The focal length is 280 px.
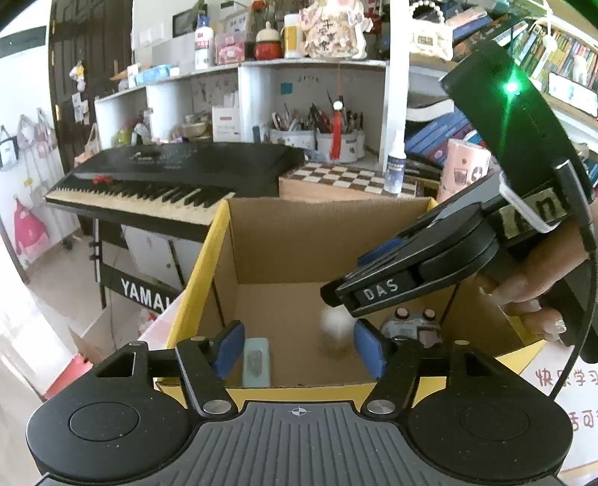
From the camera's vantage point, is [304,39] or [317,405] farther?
[304,39]

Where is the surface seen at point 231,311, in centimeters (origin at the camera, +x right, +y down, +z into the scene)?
(-7.5, 5.8, 29.0)

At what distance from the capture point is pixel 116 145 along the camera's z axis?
3.128 feet

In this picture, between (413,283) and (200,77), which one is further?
(200,77)

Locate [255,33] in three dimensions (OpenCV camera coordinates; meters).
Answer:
(-0.127, -0.619, 0.580)

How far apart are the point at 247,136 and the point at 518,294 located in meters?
0.791

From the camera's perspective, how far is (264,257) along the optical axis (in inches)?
12.81

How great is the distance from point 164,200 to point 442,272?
0.578 m

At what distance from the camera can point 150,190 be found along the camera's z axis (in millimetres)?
592

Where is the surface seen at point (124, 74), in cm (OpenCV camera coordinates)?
(-71.6, -74.4, 77.8)

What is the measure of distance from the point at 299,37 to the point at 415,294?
0.662 m

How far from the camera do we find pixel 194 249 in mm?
1077

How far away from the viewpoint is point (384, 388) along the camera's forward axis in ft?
0.219

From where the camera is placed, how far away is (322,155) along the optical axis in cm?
74.5

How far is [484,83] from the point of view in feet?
0.217

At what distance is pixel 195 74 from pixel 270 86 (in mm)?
251

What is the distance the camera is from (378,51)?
1.631 feet

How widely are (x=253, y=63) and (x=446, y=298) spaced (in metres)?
0.706

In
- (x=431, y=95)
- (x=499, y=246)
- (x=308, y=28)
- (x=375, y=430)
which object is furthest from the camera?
(x=431, y=95)

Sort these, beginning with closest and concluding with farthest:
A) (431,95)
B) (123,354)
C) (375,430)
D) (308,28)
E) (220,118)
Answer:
(375,430), (123,354), (308,28), (431,95), (220,118)

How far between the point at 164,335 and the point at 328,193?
38.1cm

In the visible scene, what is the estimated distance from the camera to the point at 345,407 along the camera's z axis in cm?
6.0

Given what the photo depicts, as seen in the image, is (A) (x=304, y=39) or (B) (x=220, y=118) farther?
(B) (x=220, y=118)
